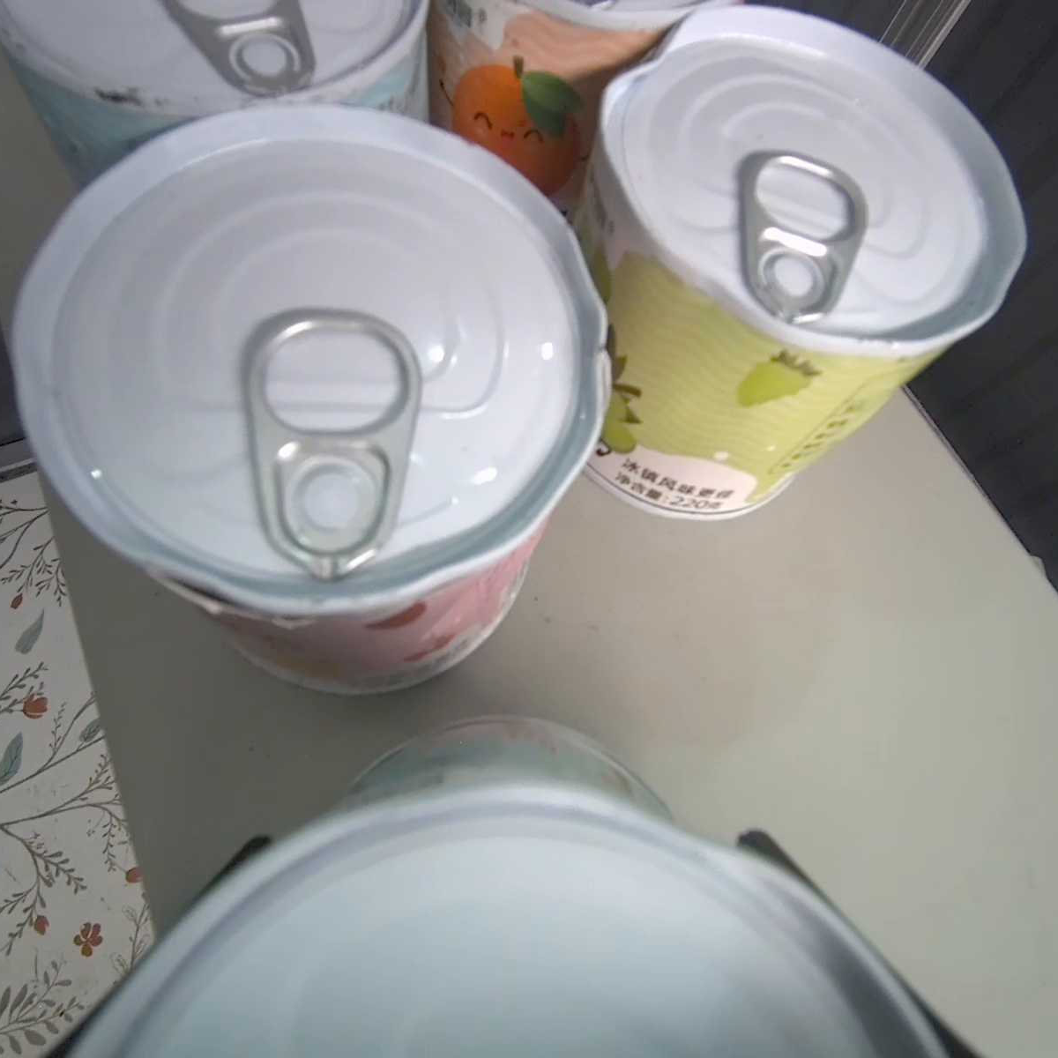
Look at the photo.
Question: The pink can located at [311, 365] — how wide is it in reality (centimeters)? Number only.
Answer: 7.5

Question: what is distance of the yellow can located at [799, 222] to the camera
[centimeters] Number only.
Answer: 9.9

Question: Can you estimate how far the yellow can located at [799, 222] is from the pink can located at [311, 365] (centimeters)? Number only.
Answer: 8.2

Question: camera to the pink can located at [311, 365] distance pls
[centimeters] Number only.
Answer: 7.7

